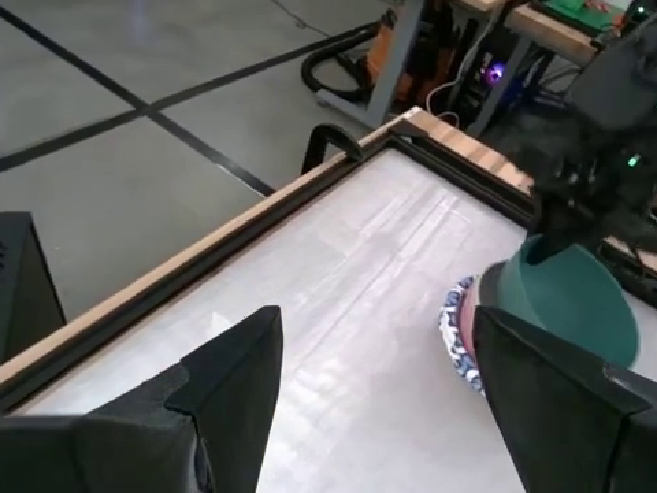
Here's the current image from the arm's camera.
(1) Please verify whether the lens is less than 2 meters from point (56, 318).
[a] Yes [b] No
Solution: [a]
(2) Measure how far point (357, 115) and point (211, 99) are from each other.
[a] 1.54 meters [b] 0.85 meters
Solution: [b]
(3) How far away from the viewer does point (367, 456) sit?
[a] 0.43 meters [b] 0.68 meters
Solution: [a]
